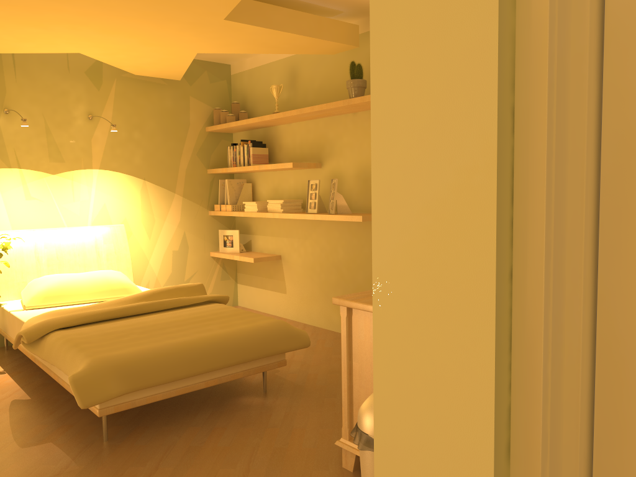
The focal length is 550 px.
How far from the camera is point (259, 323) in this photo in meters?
3.04

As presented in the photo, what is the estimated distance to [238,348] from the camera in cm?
283

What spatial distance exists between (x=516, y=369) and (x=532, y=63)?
0.62 m

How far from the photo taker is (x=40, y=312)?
11.9 ft

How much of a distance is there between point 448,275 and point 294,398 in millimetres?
2090

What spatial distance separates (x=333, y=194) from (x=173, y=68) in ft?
5.53

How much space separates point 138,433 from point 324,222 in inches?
91.8

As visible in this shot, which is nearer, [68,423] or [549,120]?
[549,120]

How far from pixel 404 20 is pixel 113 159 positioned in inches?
157

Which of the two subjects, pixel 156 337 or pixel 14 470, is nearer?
pixel 14 470

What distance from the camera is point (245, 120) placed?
15.6 feet

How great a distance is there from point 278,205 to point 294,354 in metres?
1.27

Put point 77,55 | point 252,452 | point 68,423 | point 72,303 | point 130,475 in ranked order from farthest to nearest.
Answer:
point 77,55 → point 72,303 → point 68,423 → point 252,452 → point 130,475

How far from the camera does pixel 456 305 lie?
3.87ft

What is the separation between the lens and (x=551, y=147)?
1079 mm

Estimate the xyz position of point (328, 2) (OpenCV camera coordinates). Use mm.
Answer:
(72, -1572, 3664)

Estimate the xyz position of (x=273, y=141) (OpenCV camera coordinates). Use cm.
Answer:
(-40, -87, 496)

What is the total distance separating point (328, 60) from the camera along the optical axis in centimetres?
434

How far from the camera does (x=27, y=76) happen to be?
4246 mm

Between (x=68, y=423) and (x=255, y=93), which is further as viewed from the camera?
(x=255, y=93)

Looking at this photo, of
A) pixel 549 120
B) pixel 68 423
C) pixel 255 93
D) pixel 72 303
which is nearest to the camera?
pixel 549 120

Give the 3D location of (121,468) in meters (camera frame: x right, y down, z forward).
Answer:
(-0.83, 0.97, 2.32)

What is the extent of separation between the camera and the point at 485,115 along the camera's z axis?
110 centimetres
